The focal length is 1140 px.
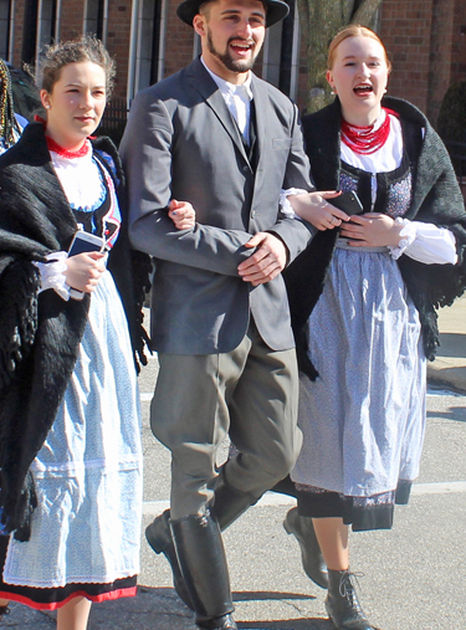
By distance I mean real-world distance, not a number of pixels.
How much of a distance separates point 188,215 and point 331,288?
67cm

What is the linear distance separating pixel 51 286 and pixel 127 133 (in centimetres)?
62

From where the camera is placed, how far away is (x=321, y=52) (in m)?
11.1

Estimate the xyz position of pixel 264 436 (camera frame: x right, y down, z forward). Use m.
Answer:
(0.10, 0.38, 3.57)

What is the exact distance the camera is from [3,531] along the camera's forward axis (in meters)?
3.18

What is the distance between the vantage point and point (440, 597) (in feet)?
13.4

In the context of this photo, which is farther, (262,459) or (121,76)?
(121,76)

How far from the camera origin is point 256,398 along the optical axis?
3.58 m

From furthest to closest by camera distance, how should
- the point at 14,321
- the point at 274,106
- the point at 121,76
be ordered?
the point at 121,76
the point at 274,106
the point at 14,321

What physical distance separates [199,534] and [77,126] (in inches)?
50.2

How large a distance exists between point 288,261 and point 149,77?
21.1m

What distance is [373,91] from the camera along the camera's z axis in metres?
3.80

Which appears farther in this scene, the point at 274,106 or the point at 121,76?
the point at 121,76

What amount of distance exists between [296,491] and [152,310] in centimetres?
81

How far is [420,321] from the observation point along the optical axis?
393 cm

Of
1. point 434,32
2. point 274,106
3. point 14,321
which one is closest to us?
point 14,321

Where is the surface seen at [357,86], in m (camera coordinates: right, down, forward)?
(0.41, -0.75, 3.79)

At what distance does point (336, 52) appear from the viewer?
3838 millimetres

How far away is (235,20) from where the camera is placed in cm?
353

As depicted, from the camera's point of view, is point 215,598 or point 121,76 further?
point 121,76

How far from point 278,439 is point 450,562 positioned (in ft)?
4.17

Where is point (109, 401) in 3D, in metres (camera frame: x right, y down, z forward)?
(-0.35, 0.25, 3.25)

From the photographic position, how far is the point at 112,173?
3.48 meters
